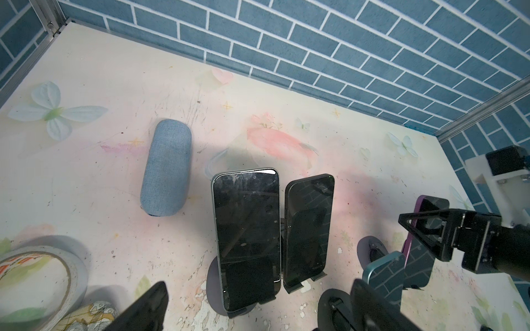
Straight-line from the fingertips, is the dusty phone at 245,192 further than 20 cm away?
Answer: No
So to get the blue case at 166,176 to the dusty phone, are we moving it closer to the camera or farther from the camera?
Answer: Closer
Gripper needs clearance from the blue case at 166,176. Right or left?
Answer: Right
